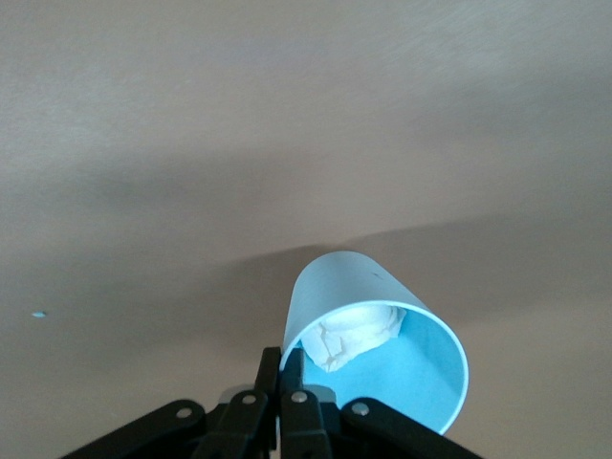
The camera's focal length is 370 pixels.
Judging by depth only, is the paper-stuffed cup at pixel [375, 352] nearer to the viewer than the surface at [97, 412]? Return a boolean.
True
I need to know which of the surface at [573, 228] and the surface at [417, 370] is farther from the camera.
The surface at [573, 228]
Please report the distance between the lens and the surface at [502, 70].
About 20.5 cm
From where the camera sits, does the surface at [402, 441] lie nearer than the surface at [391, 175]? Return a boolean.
True
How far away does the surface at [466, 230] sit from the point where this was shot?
About 23.5 cm
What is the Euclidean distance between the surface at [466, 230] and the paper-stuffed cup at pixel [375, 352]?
About 9.6 cm
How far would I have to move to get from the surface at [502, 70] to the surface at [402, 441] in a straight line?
About 20.0 cm
